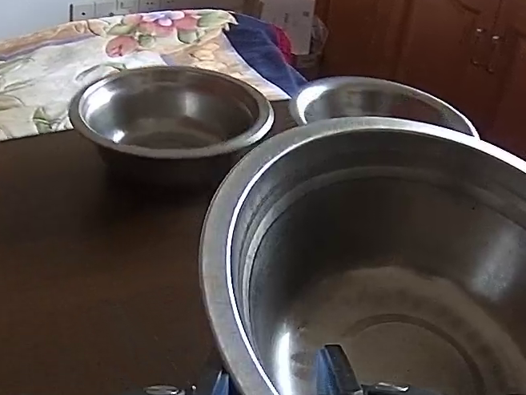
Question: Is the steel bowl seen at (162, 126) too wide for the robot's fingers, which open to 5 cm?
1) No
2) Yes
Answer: 2

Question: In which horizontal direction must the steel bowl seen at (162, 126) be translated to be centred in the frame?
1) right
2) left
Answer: 1

